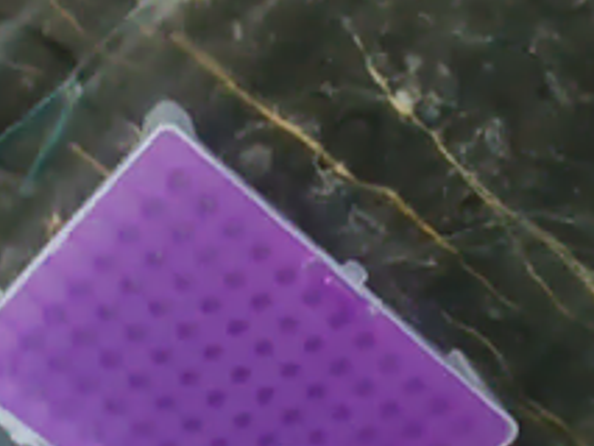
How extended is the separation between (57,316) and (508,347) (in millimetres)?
135

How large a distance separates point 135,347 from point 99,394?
1.5cm

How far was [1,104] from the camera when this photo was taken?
336 mm

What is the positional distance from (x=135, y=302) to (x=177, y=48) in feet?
0.24

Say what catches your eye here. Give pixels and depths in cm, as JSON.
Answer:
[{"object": "holder", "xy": [224, 388], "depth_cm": 31.4}]

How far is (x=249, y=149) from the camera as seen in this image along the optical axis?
0.34 m

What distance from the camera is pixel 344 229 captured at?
353 mm

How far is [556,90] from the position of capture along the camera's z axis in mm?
349

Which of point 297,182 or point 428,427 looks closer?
point 428,427

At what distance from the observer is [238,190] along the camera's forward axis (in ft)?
0.99

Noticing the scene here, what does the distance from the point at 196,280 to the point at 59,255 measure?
33 mm

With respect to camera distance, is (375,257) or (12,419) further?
(375,257)

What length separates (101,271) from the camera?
0.30m

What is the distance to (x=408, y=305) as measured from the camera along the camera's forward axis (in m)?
0.36

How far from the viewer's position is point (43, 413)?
12.28 inches

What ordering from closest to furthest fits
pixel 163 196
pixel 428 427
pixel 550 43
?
pixel 163 196 → pixel 428 427 → pixel 550 43

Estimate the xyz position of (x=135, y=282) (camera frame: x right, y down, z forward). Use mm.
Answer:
(-39, 15, 306)

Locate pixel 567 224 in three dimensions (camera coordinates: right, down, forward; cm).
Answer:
(7.7, 0.0, 35.9)
